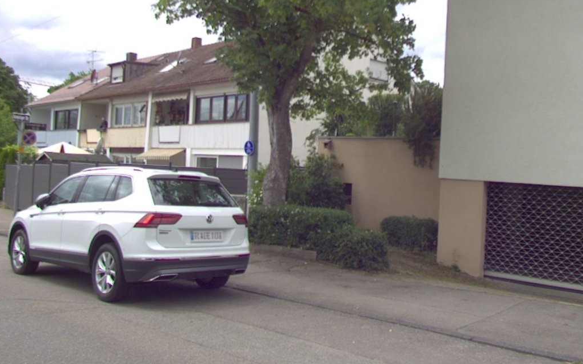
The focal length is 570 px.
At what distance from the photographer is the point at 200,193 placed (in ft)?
26.2

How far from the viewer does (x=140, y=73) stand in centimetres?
3359

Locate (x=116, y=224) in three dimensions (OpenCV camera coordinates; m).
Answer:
(-2.07, 0.48, 6.73)

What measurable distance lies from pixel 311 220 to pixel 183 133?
686 inches

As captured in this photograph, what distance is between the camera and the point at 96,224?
7.21 metres

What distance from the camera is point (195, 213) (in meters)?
6.90

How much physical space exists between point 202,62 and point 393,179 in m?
16.5

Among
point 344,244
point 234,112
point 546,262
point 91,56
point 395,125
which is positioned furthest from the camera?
point 91,56

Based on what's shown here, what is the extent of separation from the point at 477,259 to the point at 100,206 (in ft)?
28.2

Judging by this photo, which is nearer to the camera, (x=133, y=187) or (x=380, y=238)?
(x=133, y=187)

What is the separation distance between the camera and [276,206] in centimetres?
1094

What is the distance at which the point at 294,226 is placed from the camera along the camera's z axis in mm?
10703

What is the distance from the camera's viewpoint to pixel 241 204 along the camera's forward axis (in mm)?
7592

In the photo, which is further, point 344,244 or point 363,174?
point 363,174

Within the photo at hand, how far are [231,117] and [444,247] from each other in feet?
44.5

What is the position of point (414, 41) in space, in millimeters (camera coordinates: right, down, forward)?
(2570, -2859, 11763)

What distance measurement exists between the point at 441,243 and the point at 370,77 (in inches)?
181

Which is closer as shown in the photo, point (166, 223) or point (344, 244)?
point (166, 223)

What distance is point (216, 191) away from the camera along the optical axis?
23.7 ft

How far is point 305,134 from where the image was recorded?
25019 mm

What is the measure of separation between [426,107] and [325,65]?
281cm

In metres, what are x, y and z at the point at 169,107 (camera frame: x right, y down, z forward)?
(-6.50, -3.86, 29.96)

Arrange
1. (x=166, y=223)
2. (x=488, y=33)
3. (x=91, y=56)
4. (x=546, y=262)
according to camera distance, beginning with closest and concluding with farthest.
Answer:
(x=166, y=223), (x=488, y=33), (x=546, y=262), (x=91, y=56)
